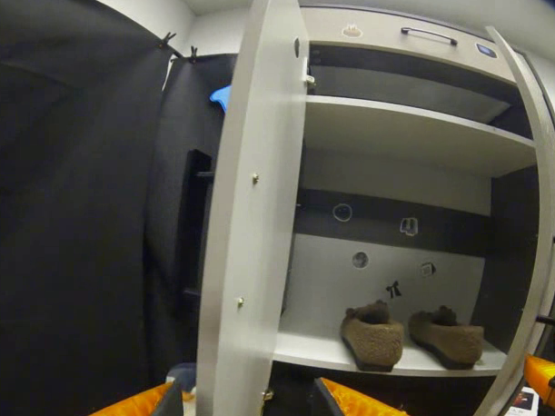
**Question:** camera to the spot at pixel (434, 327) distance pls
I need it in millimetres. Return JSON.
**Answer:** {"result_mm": 428}

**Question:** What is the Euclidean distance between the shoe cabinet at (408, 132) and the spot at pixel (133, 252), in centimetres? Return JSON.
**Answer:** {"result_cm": 87.9}

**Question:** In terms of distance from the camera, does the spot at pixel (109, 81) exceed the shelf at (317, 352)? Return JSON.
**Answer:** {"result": true}

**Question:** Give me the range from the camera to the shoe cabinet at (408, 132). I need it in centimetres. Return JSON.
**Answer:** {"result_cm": 48.4}

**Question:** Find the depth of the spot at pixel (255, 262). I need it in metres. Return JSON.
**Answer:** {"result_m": 0.229}

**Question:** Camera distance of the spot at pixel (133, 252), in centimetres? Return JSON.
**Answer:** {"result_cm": 87.4}

